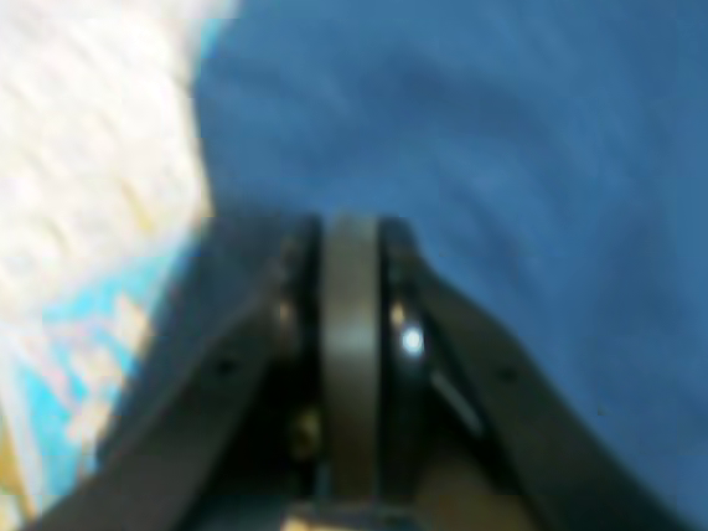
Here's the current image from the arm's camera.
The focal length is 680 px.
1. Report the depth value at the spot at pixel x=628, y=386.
Roughly 17.6 centimeters.
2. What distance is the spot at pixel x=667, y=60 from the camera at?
Roughly 20.3 centimeters.
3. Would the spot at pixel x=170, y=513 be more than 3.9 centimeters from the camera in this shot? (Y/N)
Y.
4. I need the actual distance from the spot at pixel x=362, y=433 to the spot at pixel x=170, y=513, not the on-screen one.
Roughly 3.7 centimeters.
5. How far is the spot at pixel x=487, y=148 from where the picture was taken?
Roughly 19.6 centimeters.
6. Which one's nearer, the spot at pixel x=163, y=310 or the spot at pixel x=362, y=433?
The spot at pixel x=362, y=433.
